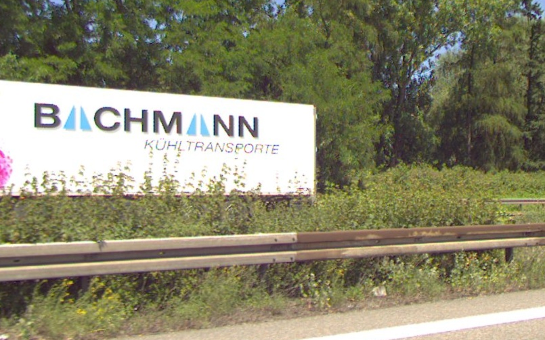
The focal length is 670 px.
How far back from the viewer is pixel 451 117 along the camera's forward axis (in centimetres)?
6654

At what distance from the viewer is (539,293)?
25.7ft

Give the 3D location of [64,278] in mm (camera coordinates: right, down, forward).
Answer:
(-1859, 930, 5942)

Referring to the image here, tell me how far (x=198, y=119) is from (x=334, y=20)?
2127 centimetres

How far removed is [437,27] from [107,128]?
41689 mm

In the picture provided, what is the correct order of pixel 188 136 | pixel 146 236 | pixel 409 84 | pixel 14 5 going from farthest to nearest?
pixel 409 84
pixel 14 5
pixel 188 136
pixel 146 236

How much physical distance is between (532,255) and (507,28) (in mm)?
51672

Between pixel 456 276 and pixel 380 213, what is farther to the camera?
pixel 380 213

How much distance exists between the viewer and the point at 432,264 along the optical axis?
8.60m

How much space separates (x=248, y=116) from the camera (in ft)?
68.8

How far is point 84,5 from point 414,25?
3036cm

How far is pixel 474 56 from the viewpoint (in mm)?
60005

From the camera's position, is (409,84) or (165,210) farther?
(409,84)

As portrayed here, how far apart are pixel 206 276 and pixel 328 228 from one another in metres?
1.56

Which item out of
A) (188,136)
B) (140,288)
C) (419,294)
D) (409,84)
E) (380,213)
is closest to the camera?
(140,288)

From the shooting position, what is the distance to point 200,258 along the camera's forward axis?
6567mm

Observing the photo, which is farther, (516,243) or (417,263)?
(516,243)

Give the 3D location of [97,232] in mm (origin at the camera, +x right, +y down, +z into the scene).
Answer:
(-1614, 549, 6122)

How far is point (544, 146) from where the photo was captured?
58.5 m

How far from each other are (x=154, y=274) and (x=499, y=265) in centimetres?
455

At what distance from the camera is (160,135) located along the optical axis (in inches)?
765

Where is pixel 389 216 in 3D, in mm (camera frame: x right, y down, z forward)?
(1586, 611, 9074)

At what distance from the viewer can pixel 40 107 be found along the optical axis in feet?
57.8
